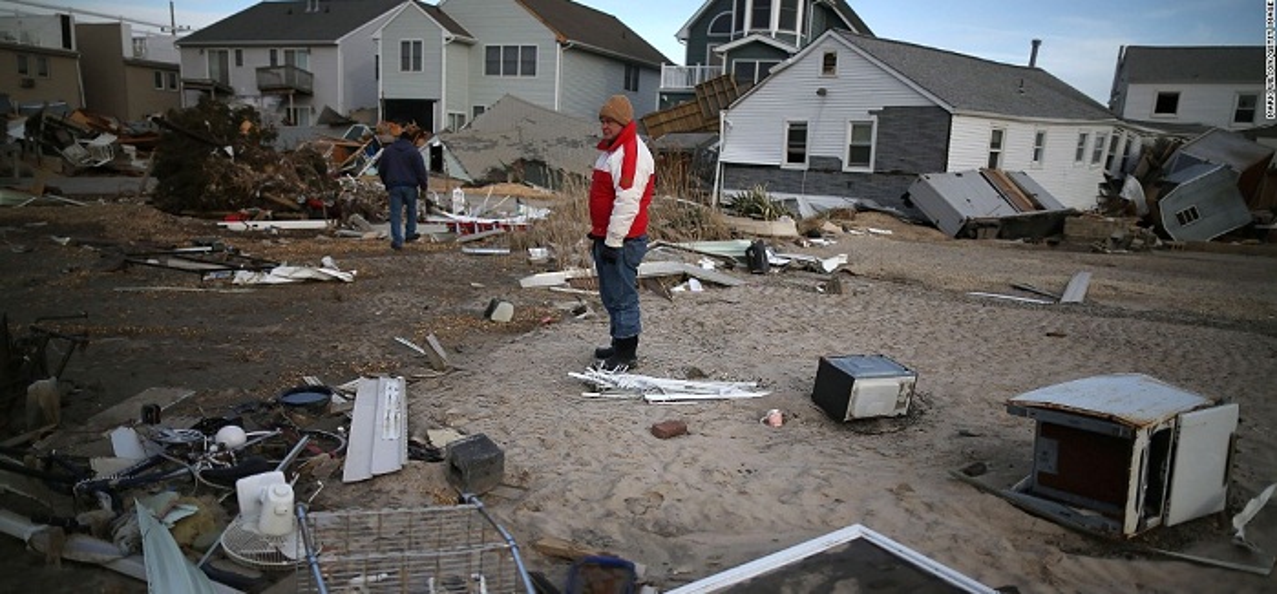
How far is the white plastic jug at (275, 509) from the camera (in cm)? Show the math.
Opposite edges: (281, 482), (273, 536)
Actual size ≈ 23.0 cm
Size in pixels = √((281 − 273)² + (536 − 482)²) = 55 px
Focal length ≈ 770 px
Depth = focal length × actual size ÷ size in pixels = 770 × 23.0 ÷ 55 = 322.0 cm
